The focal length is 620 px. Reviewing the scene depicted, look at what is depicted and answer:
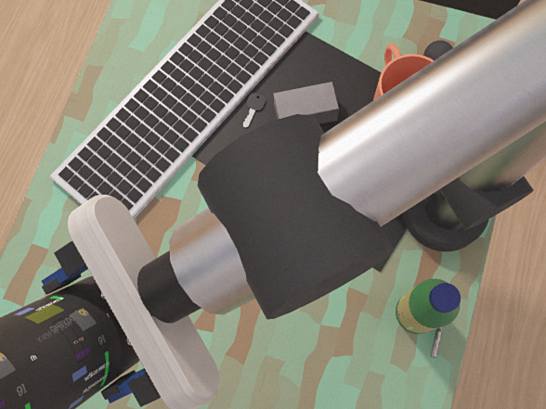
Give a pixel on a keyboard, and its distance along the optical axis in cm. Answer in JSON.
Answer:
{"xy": [187, 95], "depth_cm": 87.6}

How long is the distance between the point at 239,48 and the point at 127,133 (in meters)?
0.20

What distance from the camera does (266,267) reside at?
1.062 ft

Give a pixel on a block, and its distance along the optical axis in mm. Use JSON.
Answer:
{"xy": [308, 102], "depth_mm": 838}

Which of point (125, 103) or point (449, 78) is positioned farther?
point (125, 103)

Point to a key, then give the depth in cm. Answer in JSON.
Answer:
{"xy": [253, 107], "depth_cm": 88.1}

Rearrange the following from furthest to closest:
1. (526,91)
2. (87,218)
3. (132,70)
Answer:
1. (132,70)
2. (87,218)
3. (526,91)

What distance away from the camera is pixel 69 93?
1918 millimetres

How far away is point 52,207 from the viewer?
0.86 meters

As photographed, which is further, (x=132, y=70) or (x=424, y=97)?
(x=132, y=70)

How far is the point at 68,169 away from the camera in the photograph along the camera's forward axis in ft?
2.80

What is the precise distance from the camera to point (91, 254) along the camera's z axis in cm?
39.4

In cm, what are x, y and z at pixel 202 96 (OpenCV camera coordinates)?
(-9.9, -15.2, 87.5)

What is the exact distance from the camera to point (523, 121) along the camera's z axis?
1.074 ft

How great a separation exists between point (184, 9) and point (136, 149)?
0.24 metres

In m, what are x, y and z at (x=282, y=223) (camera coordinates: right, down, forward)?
(0.005, 0.010, 0.318)

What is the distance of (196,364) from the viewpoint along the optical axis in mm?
403

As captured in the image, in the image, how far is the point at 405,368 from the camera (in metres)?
0.78

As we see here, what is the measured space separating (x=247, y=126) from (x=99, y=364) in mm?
522

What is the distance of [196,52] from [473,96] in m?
0.64

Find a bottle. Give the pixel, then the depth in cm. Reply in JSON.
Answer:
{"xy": [47, 357], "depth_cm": 36.7}
